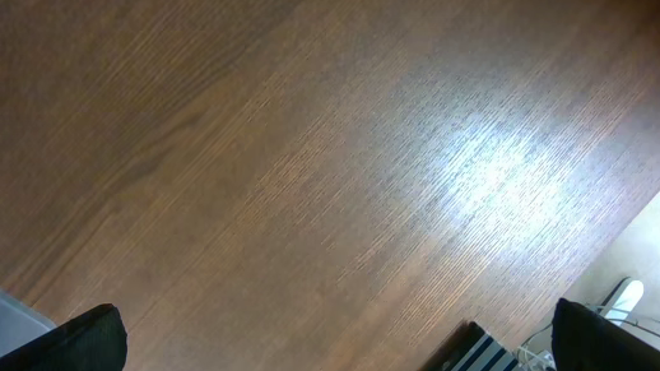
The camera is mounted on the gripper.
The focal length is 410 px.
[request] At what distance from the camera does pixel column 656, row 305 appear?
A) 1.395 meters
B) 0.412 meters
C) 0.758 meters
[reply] A
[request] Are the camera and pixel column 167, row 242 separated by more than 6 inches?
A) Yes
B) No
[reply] A
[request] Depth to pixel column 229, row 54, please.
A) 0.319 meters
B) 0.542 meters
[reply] A
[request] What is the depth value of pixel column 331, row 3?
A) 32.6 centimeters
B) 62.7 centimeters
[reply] A
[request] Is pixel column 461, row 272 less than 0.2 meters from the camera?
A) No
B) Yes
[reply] A
